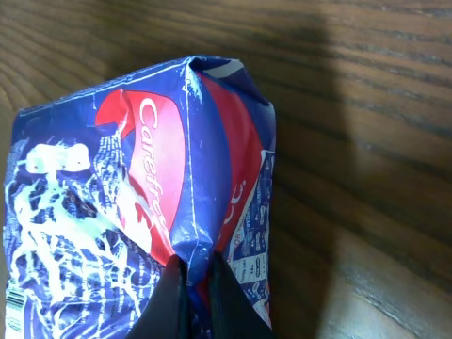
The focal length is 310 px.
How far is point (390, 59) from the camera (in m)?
0.10
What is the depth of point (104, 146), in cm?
10.1
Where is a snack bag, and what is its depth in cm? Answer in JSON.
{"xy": [141, 160], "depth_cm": 9.1}
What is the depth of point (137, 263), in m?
0.10
